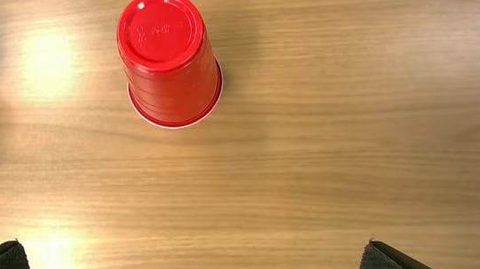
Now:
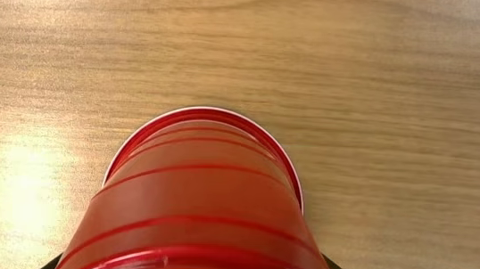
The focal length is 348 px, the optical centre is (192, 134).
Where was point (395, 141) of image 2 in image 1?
[255, 40]
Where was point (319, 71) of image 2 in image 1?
[216, 17]
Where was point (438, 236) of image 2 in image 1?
[285, 79]
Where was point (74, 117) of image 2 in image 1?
[112, 50]
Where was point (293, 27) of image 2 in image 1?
[202, 2]
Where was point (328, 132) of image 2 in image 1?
[225, 40]
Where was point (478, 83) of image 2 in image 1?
[285, 12]
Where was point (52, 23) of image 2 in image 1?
[101, 14]
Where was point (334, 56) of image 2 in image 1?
[221, 10]
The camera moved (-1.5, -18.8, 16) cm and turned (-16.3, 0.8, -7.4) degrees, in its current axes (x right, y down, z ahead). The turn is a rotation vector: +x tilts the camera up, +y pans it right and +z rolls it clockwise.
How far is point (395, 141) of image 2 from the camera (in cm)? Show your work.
Same point in image 1: (255, 40)
Lens distortion: small
Without the rotation = (255, 40) rotated by (16.3, -0.8, 7.4) degrees = (278, -67)
Shift in y = -67 - 141 = -208 px
Pixels from centre = -67 - 134 = -201 px
Depth = (focal length * move down - pixels from centre * move ahead) / shift = (348 * (-18.8) - (-201) * 16) / (-208) = (-6542.4 - (-3216)) / (-208) = -3326.4 / (-208) = 16.0 cm
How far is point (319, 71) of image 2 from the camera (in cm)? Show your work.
Same point in image 1: (216, 17)
Lens distortion: small
Without the rotation = (216, 17) rotated by (16.3, -0.8, 7.4) degrees = (239, -103)
Shift in y = -103 - 71 = -174 px
Pixels from centre = -103 - 134 = -237 px
Depth = (focal length * move down - pixels from centre * move ahead) / shift = (348 * (-18.8) - (-237) * 16) / (-174) = (-6542.4 - (-3792)) / (-174) = -2750.4 / (-174) = 15.8 cm
